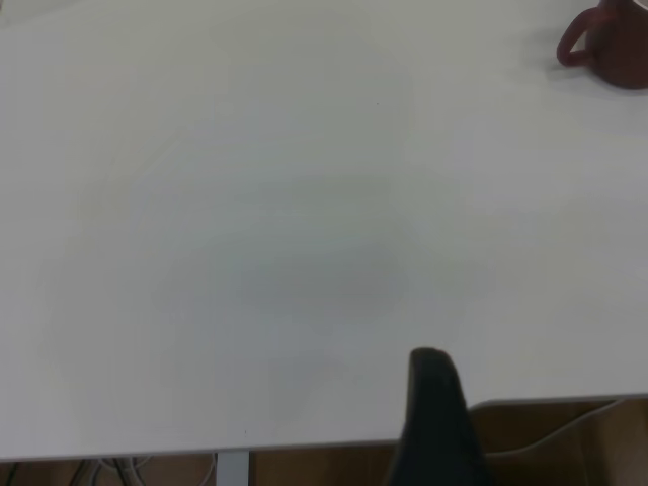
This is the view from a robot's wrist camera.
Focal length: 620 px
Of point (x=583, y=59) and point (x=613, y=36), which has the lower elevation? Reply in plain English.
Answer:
Point (x=583, y=59) is lower.
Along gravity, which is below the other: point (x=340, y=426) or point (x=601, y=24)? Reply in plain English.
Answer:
It's point (x=340, y=426).
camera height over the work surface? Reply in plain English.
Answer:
The camera is at 47.6 cm.
